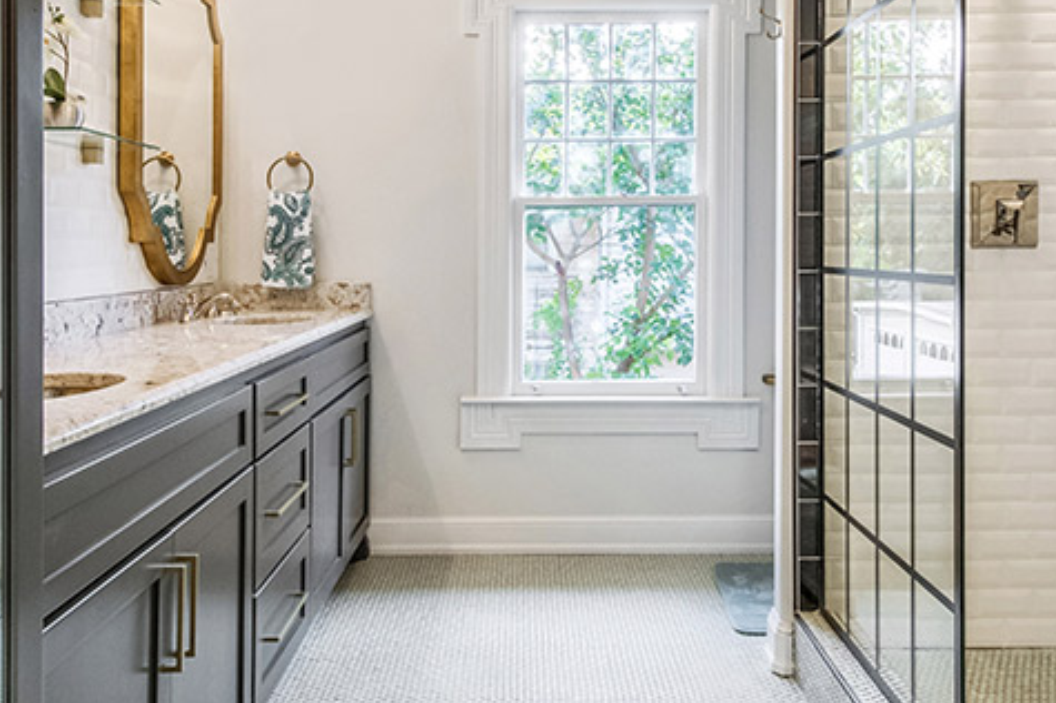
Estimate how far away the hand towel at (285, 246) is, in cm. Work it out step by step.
Edges: (288, 189), (288, 290)
Physical size ~ 36.2 cm
Size in the image = 290 - 189 = 101 px
Focal length ~ 970 px
Distance from the camera = focal length * physical size / size in the image = 970 * 36.2 / 101 = 347.7 cm
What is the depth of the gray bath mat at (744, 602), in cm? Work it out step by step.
Edges: (744, 560), (744, 635)
Physical size ~ 24.8 cm
Size in the image = 635 - 560 = 75 px
Distance from the camera = focal length * physical size / size in the image = 970 * 24.8 / 75 = 320.7 cm
